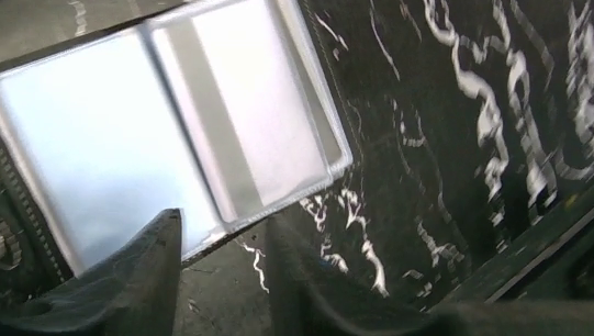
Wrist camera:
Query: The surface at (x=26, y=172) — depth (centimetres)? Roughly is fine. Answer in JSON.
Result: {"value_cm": 16}
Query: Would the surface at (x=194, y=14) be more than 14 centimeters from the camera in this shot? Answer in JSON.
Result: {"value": true}
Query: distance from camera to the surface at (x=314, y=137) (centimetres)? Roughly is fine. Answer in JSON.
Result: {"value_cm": 22}
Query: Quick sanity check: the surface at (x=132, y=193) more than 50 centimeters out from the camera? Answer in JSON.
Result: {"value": false}
